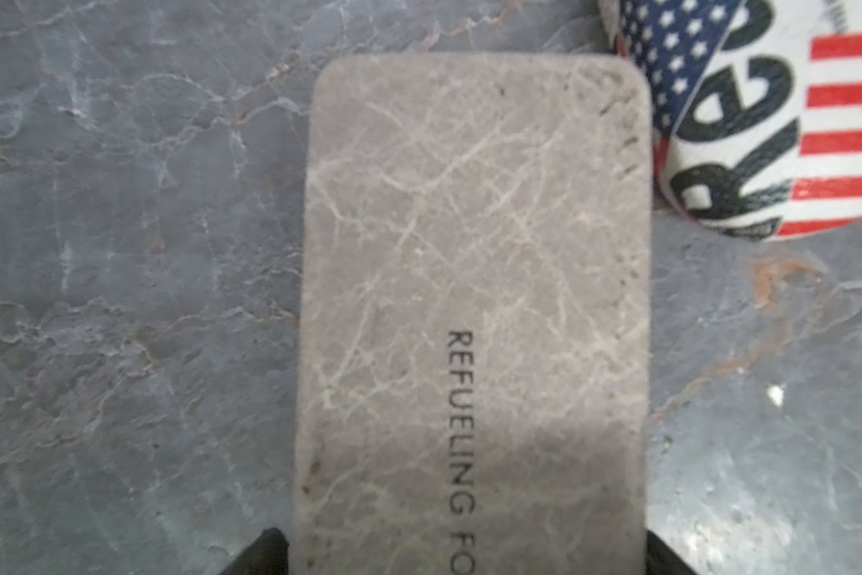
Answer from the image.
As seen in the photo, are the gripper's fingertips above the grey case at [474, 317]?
no

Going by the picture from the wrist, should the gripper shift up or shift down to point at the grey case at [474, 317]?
up

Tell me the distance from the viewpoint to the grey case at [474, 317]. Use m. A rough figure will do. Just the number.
0.08

